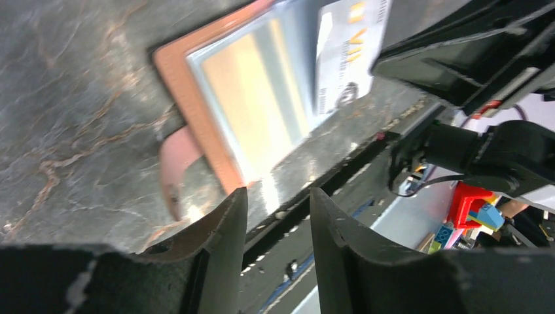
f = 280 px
### Which of pixel [213, 80] and pixel [323, 39] is at the front, depth-wise? Tell me briefly.
Looking at pixel [213, 80] and pixel [323, 39], the camera sits closer to pixel [213, 80].

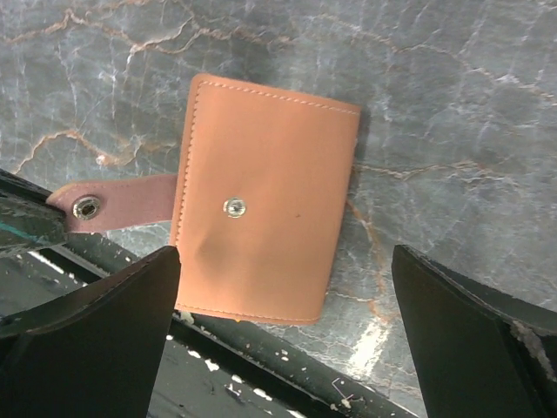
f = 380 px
### Which of pixel [109, 265] and pixel [527, 336] is at the front, depth-wise? Tell me briefly.
Looking at pixel [109, 265] and pixel [527, 336], the camera sits closer to pixel [527, 336].

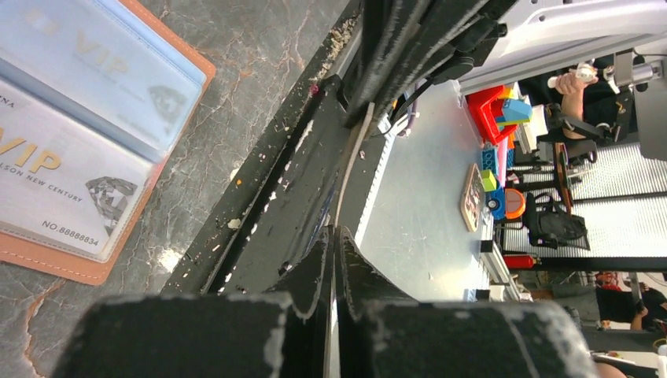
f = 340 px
### Which of pixel [549, 272] and pixel [122, 81] is at the front, depth-wise? Tell me briefly.
Looking at pixel [549, 272] and pixel [122, 81], the camera sits closer to pixel [122, 81].

